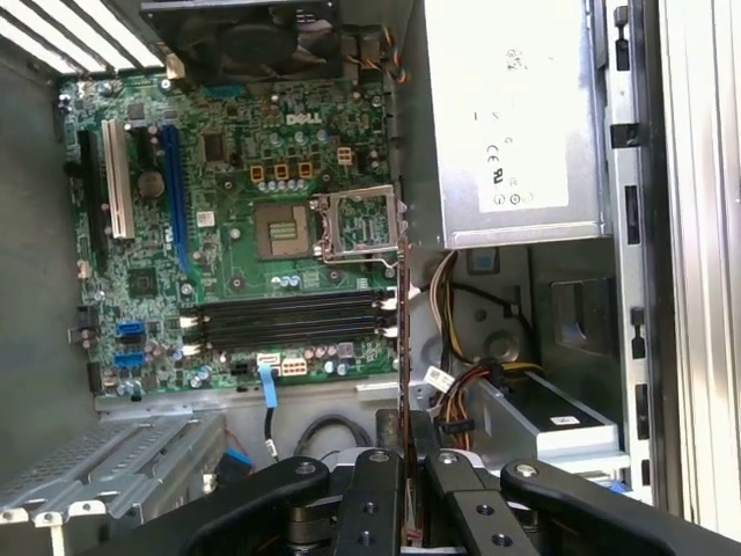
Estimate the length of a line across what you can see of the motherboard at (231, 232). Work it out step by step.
Physical size ≈ 24.5 cm
Endpoints: (77, 239), (398, 226)
Apparent size = √((398 - 77)² + (239 - 226)²) = 321 px
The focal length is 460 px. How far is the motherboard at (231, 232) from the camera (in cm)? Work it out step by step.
Depth = focal length · physical size / apparent size = 460 · 24.5 / 321 = 35.1 cm
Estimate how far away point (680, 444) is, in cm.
21.0
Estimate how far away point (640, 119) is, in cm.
20.4
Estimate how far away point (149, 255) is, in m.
0.350
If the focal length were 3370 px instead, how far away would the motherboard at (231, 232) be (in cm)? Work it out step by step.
Depth = focal length · physical size / apparent size = 3370 · 24.5 / 321 = 257.2 cm
